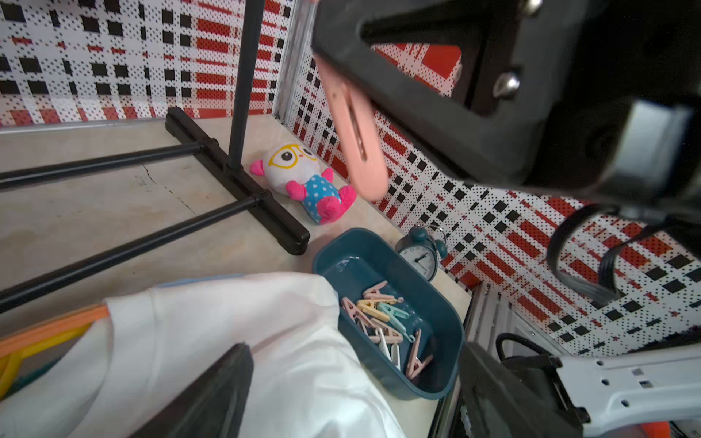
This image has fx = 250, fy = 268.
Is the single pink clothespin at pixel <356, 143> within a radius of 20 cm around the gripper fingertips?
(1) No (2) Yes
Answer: 2
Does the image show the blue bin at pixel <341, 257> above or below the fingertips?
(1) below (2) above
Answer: 2
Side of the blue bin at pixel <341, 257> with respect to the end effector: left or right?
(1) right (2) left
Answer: 2
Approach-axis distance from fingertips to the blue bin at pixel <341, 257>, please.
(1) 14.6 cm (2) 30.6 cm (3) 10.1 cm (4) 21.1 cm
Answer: 2
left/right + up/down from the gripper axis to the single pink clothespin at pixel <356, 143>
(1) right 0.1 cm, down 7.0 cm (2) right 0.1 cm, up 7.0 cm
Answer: 2
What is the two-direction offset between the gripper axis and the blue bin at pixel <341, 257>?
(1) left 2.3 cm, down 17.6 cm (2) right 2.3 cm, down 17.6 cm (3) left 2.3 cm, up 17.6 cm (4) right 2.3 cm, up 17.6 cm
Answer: 1
